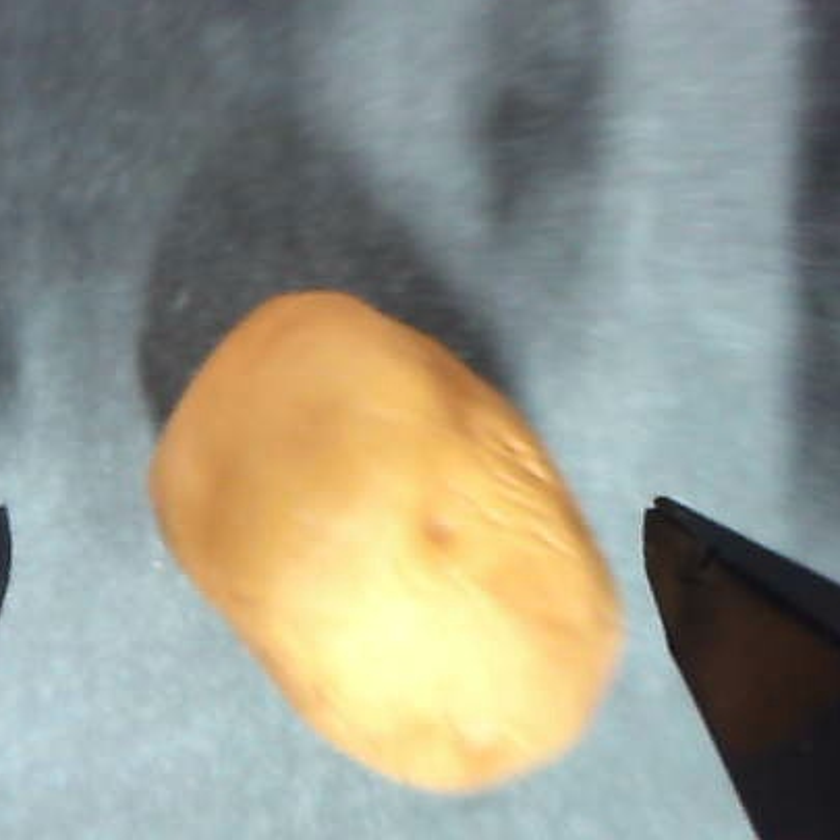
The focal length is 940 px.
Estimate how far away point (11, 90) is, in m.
0.154
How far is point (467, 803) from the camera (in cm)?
20.9
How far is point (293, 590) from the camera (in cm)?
12.7
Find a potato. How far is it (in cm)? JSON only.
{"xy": [359, 502], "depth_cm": 12.8}
